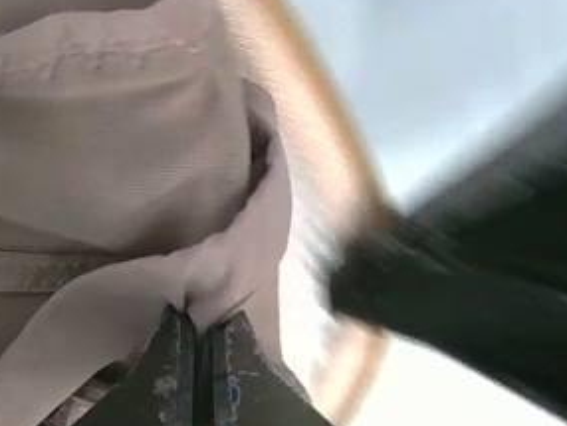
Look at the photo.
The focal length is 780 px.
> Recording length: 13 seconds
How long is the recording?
13 seconds
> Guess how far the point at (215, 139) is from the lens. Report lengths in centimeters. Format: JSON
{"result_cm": 14.6}
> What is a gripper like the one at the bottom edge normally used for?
It is used to grasp, hold and move objects.
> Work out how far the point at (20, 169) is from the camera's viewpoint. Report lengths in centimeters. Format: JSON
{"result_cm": 13.7}
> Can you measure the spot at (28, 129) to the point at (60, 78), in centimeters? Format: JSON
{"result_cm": 1.1}
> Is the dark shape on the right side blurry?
Yes, it's blurry.
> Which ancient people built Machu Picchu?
The Inca
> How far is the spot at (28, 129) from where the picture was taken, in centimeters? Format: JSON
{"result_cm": 13.7}
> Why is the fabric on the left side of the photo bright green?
The fabric isn't bright green; it's a greyish brown.
